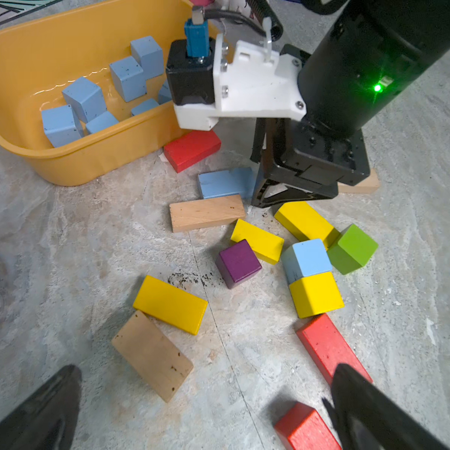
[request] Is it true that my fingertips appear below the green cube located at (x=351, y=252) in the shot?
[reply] Yes.
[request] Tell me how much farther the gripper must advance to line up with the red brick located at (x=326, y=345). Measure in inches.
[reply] 3.4
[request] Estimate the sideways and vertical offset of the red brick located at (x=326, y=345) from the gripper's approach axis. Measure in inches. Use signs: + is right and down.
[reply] +4.1, +3.6
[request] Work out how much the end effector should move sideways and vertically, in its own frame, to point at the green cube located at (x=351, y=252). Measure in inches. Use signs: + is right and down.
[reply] +5.3, +1.4
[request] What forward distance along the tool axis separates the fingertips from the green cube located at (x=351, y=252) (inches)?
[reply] 5.4
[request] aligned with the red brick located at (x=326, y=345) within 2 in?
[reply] No.
